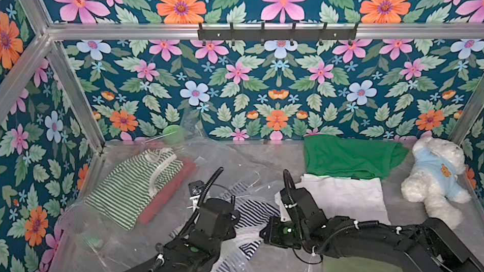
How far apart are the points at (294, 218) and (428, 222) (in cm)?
28.5
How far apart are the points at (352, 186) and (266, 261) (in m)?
0.339
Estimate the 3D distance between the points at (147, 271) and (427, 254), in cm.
42.9
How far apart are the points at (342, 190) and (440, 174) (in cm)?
26.9
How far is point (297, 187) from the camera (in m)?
1.088
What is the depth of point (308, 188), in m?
1.079
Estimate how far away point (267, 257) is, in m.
0.960
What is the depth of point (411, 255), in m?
0.529
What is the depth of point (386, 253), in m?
0.585
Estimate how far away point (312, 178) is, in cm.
111.3
